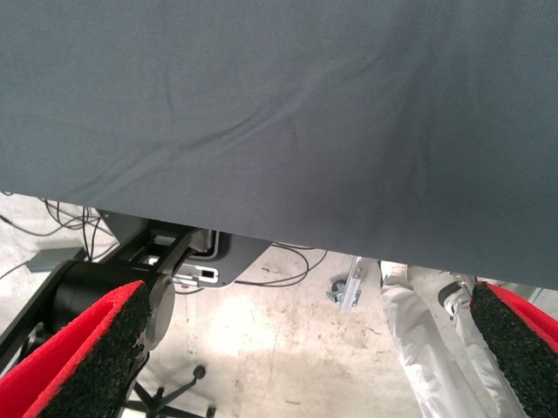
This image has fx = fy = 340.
> Can you tell if the surface at (185, 121) is closer to the camera than the surface at (187, 284)?
yes
> What margin of depth does the surface at (295, 217) have over the surface at (422, 106) in m?
0.047 m
> From the camera, how far is the surface at (367, 374) in m?
1.744 m
> Camera-to-surface at (358, 135) range in m?
0.212 m
